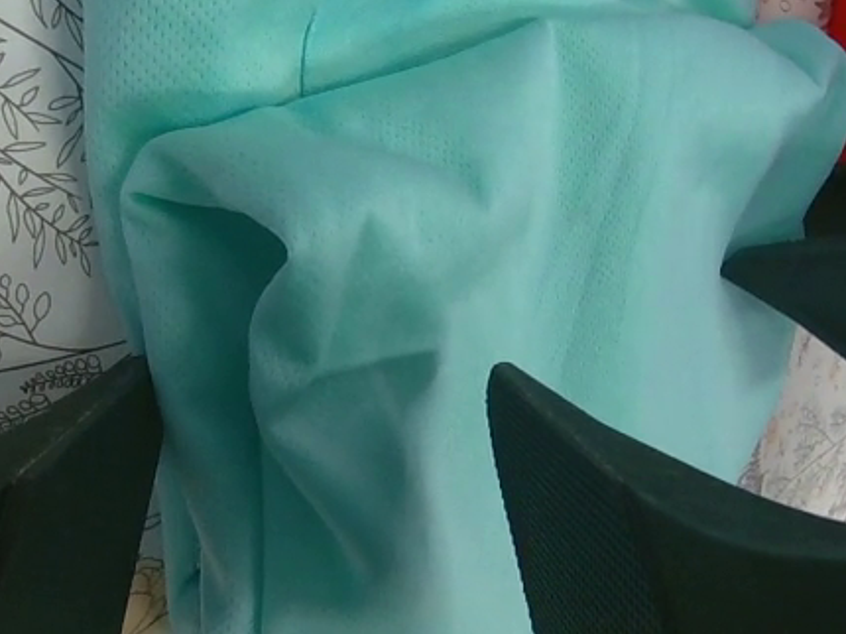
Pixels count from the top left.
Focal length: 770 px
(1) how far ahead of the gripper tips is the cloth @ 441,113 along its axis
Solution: Close to 42 millimetres.
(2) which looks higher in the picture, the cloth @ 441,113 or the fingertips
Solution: In the picture, the cloth @ 441,113 appears higher than the fingertips.
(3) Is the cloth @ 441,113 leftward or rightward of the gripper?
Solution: Pretty sure it's right.
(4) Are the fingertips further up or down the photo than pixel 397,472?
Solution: The fingertips are further up in the photo.
